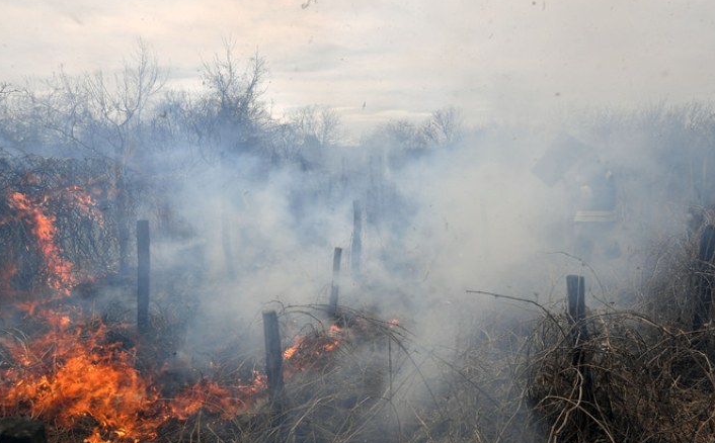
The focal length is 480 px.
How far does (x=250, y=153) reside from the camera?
46.4 feet

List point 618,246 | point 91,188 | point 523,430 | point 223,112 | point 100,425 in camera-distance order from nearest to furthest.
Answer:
point 523,430
point 100,425
point 91,188
point 618,246
point 223,112

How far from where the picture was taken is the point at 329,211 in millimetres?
14742

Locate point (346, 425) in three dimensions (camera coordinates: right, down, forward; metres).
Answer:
(-0.09, 1.80, 4.29)

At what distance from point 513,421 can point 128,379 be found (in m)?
3.81

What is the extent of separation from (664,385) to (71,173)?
943cm

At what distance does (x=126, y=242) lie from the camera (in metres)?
9.98

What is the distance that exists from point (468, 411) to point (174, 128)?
54.0ft

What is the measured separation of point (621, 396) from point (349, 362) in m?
2.50

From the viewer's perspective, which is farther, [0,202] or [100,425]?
[0,202]

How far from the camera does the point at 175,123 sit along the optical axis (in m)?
18.1

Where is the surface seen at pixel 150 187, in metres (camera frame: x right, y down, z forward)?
(-4.80, -0.79, 11.28)

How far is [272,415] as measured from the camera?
4206mm

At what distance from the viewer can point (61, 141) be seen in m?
14.9

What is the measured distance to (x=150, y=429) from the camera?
4.42m

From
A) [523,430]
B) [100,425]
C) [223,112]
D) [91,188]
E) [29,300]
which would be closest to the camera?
[523,430]

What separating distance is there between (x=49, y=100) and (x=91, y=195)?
870cm

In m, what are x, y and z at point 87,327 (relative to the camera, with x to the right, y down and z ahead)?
(-3.33, 1.30, 6.05)

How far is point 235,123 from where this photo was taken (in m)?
14.5

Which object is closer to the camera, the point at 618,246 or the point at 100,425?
the point at 100,425

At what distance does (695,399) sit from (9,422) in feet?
17.8

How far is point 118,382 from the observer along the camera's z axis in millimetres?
4964

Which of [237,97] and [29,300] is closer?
[29,300]
